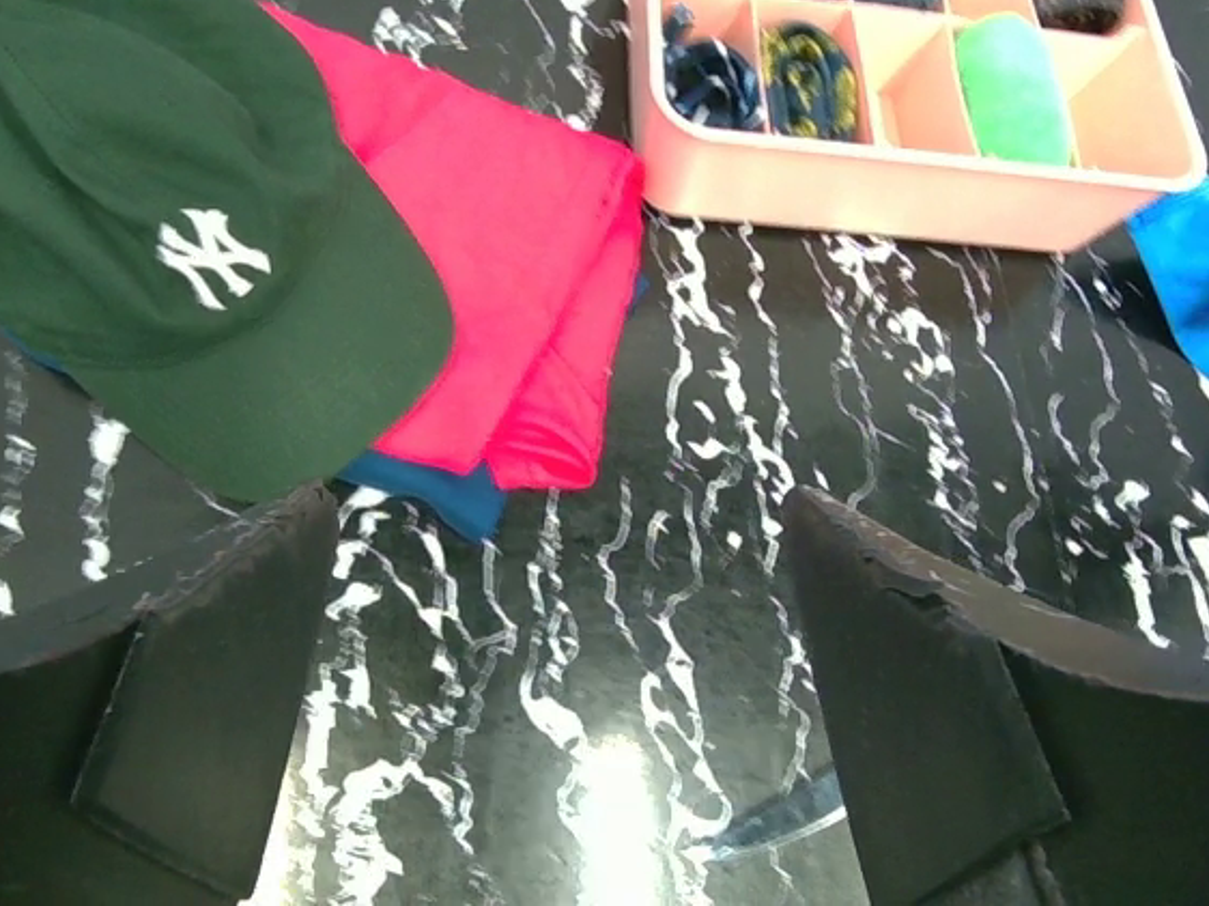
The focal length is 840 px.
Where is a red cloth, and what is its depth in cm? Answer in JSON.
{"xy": [517, 201], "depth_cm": 42.1}
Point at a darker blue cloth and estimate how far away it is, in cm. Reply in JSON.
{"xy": [1197, 237], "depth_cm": 47.9}
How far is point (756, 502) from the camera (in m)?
0.422
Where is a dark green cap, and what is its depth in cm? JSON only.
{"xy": [149, 201], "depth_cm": 32.5}
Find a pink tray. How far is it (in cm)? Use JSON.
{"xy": [913, 179], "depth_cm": 43.4}
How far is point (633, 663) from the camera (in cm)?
38.4
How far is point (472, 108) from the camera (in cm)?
43.7
